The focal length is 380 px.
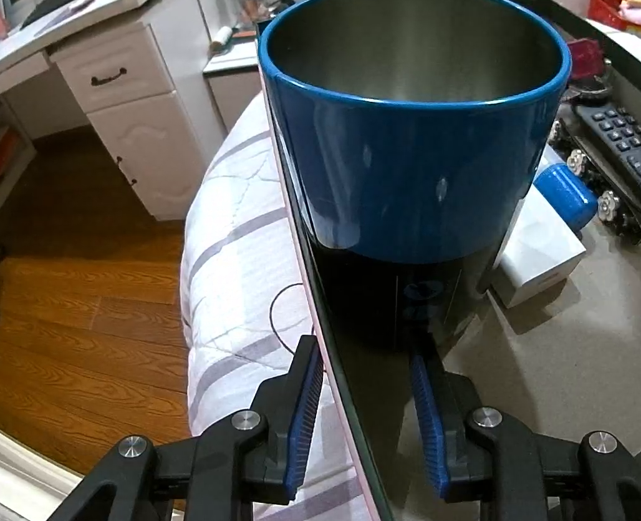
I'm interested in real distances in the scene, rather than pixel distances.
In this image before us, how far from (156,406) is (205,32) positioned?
0.957 m

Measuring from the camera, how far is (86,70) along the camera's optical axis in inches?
27.15

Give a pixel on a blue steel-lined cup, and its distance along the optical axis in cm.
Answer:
(414, 136), 5.7 cm

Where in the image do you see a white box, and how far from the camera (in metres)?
[542, 255], 0.130 metres

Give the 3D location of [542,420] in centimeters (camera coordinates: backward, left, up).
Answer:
(-11.7, -8.1, -6.1)

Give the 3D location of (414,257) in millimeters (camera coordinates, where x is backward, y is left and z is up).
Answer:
(-85, -21, 1)

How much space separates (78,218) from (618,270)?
1576 millimetres

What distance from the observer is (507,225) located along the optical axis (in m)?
0.087

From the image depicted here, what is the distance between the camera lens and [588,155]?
0.163 metres

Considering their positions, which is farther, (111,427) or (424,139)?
(111,427)

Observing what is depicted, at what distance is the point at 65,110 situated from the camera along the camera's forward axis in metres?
1.491

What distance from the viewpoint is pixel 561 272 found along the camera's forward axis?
0.135 m

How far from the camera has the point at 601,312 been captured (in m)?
0.134

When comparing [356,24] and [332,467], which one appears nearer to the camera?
[356,24]

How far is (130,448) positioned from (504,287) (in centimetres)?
13.4

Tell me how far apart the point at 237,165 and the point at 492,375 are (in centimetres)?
17.6

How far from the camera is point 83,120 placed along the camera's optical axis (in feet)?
5.057

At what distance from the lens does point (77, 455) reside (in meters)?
0.796

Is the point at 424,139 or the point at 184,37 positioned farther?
the point at 184,37
